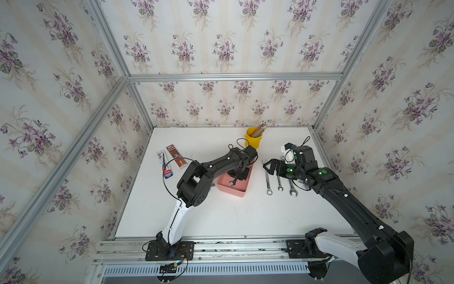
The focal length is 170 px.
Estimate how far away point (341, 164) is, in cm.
102.9
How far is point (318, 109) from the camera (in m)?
1.17
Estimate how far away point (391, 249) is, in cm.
38.1
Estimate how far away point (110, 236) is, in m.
0.82
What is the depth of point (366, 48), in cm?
83.9
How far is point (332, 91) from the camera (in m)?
1.05
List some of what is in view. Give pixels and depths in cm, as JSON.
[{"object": "bundle of pencils", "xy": [261, 126], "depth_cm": 101.0}, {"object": "aluminium mounting rail", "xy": [109, 251], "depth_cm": 75.9}]
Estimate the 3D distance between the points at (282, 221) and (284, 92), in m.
0.74
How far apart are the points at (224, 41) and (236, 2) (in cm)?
16.3
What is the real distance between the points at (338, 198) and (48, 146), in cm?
90.7
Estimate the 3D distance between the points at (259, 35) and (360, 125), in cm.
68.4
